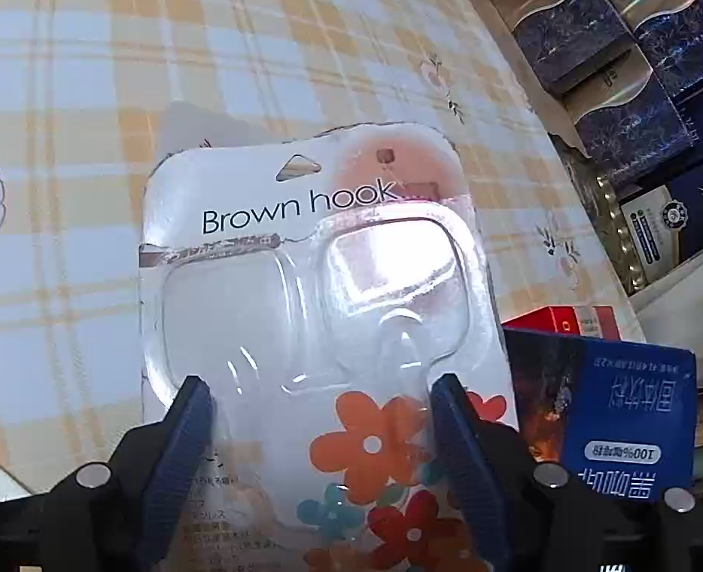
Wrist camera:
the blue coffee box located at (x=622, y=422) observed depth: 13.0 cm
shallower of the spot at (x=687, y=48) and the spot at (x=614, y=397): The spot at (x=614, y=397)
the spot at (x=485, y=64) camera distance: 39.6 cm
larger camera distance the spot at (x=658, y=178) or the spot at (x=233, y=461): The spot at (x=658, y=178)
